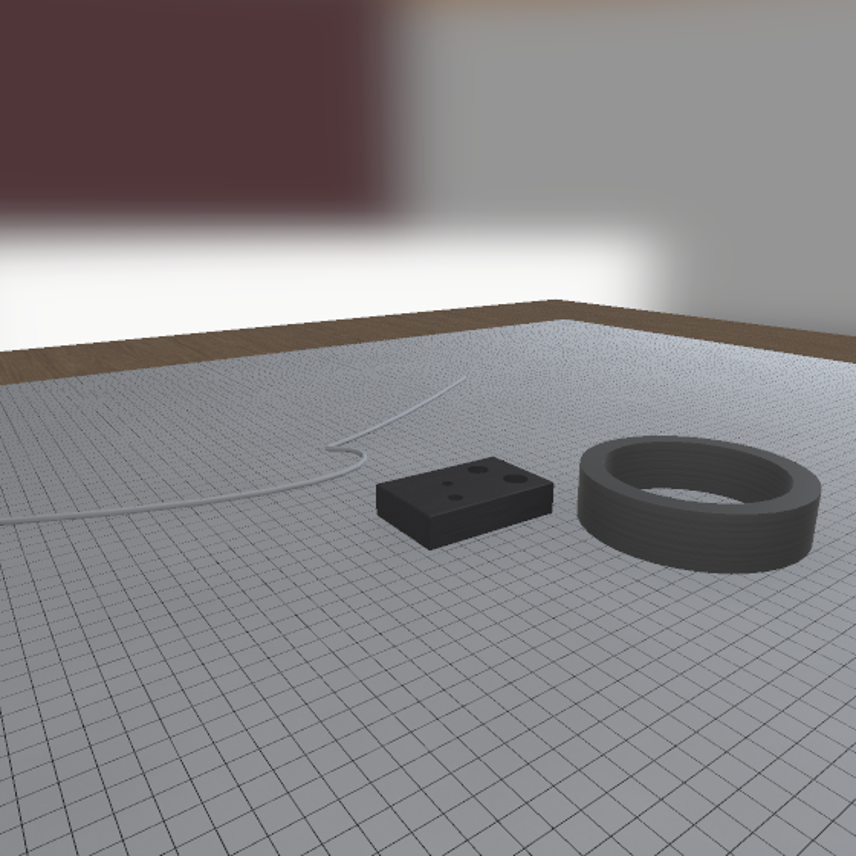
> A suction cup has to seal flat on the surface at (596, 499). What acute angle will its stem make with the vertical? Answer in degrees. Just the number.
90
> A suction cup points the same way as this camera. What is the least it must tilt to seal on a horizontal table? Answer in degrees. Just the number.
73
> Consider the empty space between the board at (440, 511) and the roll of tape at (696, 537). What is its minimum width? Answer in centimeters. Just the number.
1
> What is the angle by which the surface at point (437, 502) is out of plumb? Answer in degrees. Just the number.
90
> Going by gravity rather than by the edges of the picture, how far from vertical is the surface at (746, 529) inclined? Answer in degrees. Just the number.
0
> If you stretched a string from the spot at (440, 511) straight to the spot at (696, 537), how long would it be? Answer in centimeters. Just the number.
10
